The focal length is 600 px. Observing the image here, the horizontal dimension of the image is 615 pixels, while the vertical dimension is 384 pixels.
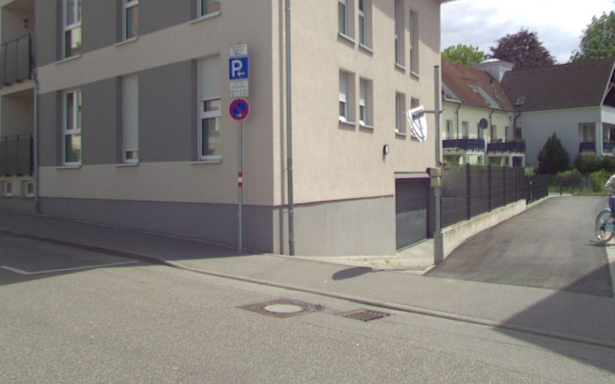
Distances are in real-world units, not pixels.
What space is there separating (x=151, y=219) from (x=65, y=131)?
209 inches

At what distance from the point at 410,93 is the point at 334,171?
22.0 ft

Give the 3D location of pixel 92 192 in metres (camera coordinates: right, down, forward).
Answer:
(-5.55, 0.00, 15.70)

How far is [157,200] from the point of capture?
1354cm

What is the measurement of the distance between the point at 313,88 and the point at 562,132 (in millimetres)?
45136

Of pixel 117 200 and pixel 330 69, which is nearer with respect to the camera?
pixel 330 69

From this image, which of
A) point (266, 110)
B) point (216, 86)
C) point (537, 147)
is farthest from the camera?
point (537, 147)

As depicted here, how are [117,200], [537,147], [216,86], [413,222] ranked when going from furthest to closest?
1. [537,147]
2. [413,222]
3. [117,200]
4. [216,86]

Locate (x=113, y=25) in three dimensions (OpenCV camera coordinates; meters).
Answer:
(-4.82, -4.03, 14.84)

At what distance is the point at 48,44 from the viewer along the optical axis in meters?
17.5

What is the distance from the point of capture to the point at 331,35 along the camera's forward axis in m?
13.3

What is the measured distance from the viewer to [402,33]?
18.3 meters

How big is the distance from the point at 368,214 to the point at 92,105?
769 cm

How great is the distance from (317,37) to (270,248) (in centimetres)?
458

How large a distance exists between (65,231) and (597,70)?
165ft

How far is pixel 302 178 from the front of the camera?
11.9 metres

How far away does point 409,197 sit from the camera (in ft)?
65.8

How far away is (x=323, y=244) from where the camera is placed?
1291 cm

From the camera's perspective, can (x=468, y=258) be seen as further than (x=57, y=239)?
No

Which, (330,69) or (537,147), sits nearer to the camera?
(330,69)

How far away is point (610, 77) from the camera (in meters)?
50.8

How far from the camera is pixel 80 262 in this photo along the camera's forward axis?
10.6 metres

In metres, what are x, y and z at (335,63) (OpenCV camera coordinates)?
(0.64, -2.83, 13.41)
